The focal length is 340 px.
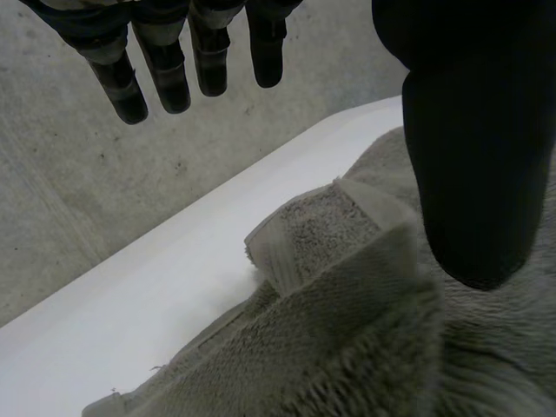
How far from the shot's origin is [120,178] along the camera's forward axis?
595 millimetres

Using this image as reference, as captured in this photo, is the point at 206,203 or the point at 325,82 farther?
the point at 325,82

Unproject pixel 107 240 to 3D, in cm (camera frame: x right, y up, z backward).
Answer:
(-29.5, -5.0, -58.4)

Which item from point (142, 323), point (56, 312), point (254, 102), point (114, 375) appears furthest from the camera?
point (254, 102)

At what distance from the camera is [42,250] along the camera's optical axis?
1.726ft

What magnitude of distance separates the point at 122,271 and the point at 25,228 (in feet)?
0.586

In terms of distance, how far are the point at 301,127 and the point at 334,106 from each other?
0.139 meters

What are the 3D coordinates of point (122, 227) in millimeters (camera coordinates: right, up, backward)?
(-275, -28, -599)

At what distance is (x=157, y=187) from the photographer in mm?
635

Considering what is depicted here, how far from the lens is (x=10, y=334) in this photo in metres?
0.443

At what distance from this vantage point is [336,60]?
919 mm

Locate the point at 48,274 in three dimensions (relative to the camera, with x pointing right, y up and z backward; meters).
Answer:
(-0.363, -0.100, -0.532)

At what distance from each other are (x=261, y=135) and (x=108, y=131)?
1.051 feet

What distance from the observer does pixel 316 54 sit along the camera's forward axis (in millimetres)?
873

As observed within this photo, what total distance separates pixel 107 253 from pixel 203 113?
1.062 ft

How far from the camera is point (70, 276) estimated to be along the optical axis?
549 mm

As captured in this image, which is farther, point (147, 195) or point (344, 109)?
point (344, 109)

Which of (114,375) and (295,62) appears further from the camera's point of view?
(295,62)

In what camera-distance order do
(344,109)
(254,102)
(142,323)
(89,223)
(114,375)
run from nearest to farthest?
(114,375) → (142,323) → (89,223) → (254,102) → (344,109)

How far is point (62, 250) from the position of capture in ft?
1.784

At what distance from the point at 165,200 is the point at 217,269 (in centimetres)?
34.3

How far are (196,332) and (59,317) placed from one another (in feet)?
0.860

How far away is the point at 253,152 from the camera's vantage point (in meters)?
0.763
